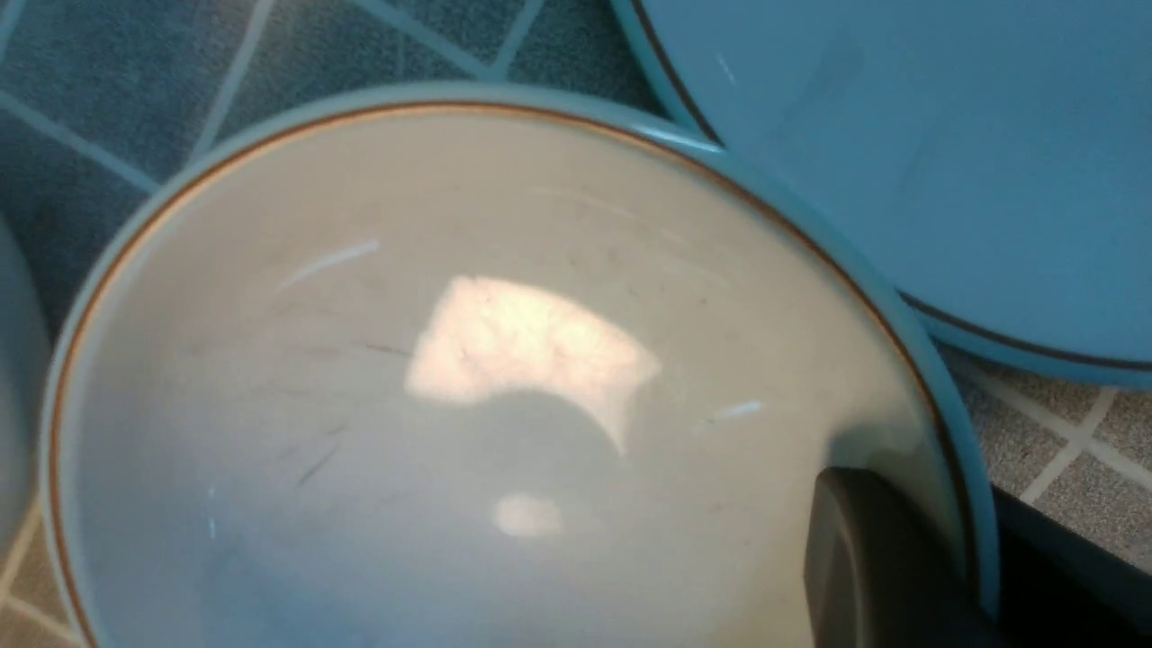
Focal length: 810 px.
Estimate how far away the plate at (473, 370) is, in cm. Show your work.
Real size: about 12.1 cm
Edge pixels: (54, 367), (941, 364)
Size in the image = sqrt((941 - 54)^2 + (367 - 364)^2) = 887 px
Distance from the camera = focal length * real size / size in the image = 810 * 12.1 / 887 = 11.0 cm
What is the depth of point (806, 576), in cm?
11.9
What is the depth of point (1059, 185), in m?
0.118
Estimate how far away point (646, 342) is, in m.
0.116
